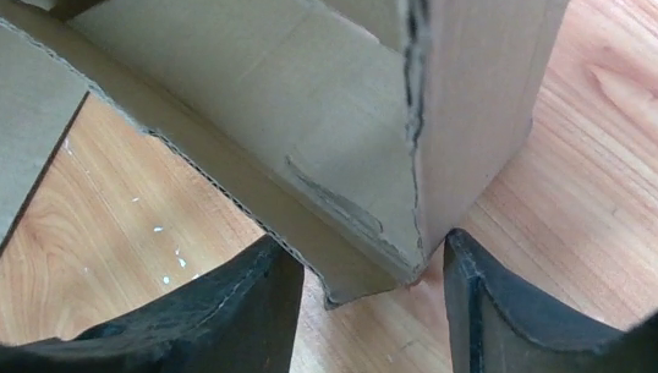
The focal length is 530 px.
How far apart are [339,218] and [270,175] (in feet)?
0.096

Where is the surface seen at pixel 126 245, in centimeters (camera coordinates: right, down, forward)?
(-7.0, 2.0, 19.3)

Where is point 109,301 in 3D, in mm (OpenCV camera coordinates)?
(-74, 39, 189)

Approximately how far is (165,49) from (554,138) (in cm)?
14.6

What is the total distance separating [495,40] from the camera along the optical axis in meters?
0.087

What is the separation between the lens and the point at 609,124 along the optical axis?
0.158m

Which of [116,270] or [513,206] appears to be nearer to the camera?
[513,206]

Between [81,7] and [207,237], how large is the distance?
11.2 cm

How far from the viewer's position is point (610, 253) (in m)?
0.149

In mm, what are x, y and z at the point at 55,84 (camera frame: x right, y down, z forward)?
(-107, -40, 219)

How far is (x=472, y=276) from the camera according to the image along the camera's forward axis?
9.8cm

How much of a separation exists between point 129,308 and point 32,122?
8.7 centimetres

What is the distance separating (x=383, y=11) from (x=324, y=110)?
0.039 metres

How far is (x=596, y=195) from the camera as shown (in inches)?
6.07

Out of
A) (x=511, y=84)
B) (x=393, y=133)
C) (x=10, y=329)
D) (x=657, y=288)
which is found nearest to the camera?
(x=511, y=84)

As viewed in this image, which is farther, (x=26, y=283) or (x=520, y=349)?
(x=26, y=283)

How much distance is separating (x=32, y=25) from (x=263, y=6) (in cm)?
8.3

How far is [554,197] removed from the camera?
15.8cm

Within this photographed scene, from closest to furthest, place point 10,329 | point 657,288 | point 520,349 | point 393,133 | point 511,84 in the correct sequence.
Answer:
1. point 520,349
2. point 511,84
3. point 657,288
4. point 393,133
5. point 10,329

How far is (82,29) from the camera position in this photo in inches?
8.62

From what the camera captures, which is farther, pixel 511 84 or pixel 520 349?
pixel 511 84

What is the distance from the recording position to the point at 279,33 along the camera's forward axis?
0.195 m

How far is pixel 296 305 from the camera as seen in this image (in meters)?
0.135
